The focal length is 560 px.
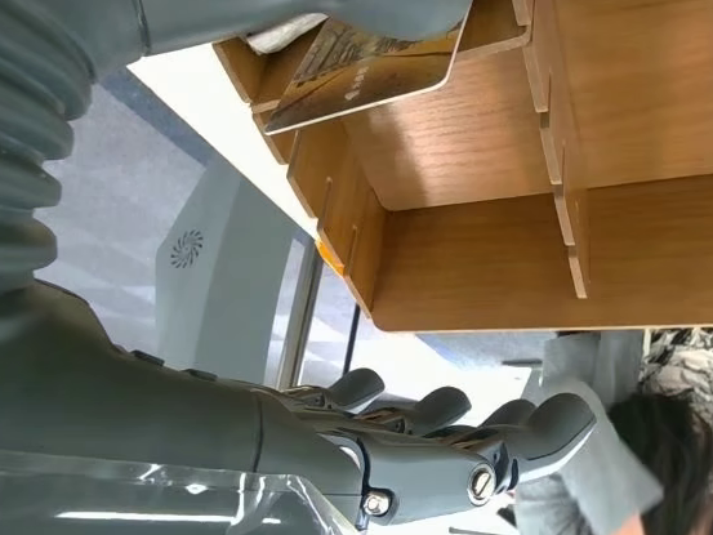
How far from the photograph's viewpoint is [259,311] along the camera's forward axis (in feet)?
4.015

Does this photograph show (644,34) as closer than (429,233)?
Yes

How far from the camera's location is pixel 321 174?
22.6 cm

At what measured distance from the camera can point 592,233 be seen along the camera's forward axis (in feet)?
0.695

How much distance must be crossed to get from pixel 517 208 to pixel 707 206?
74mm

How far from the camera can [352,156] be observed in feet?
0.802

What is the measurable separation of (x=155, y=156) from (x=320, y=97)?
192.3cm

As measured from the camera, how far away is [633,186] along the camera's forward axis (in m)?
0.211

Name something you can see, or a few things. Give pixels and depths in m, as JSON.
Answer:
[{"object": "card", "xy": [361, 62], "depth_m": 0.149}]

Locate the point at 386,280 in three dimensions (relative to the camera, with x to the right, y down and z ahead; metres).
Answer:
(0.014, 0.006, 0.256)

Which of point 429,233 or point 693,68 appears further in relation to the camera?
point 429,233

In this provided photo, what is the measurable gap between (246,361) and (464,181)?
100.6 cm

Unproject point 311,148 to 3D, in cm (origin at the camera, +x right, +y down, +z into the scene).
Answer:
(-1.6, -4.6, 22.0)

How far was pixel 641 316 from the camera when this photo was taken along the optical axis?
189 millimetres

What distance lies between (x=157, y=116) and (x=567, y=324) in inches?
66.88

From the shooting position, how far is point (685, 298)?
0.183 metres

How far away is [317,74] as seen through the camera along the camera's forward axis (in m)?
0.158
